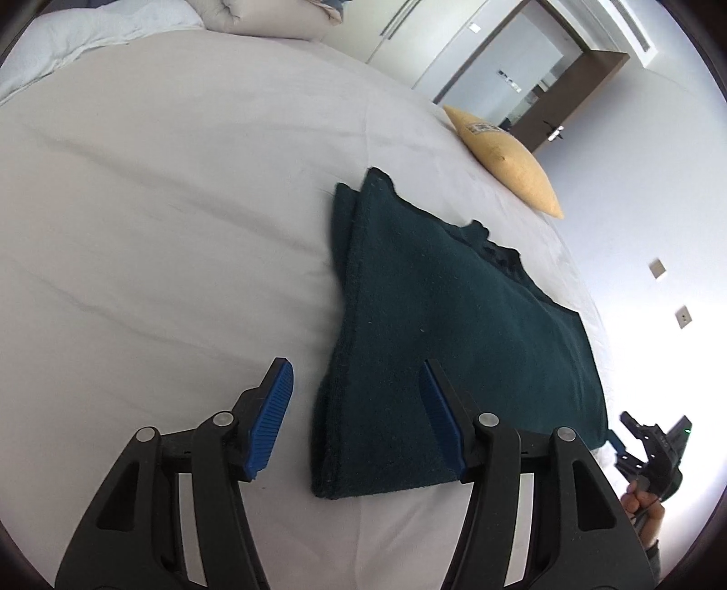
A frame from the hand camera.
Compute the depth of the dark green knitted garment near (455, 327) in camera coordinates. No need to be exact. It's 208 mm away.
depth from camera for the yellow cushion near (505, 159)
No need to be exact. I'd estimate 637 mm.
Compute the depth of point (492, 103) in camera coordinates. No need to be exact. Approximately 2877 mm.
